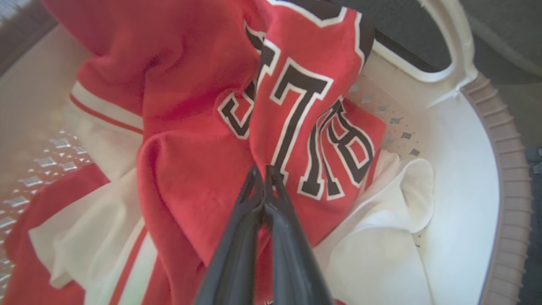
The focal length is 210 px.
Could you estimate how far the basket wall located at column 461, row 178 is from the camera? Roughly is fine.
5 inches.
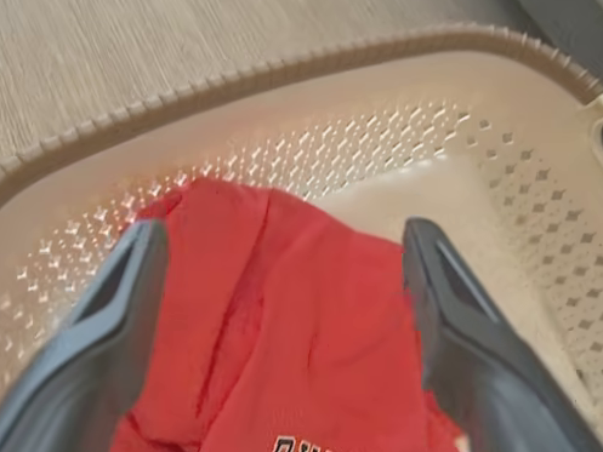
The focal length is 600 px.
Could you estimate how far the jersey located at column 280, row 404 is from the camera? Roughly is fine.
10 inches.
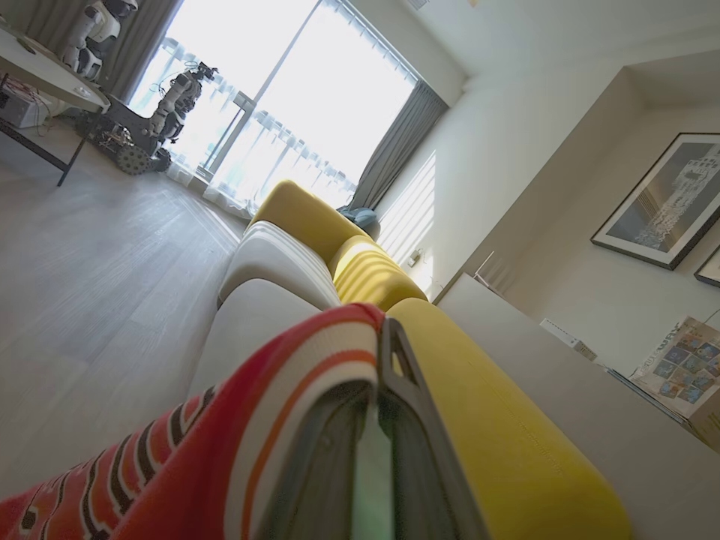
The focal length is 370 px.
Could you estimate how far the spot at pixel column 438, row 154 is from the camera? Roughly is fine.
131 inches.
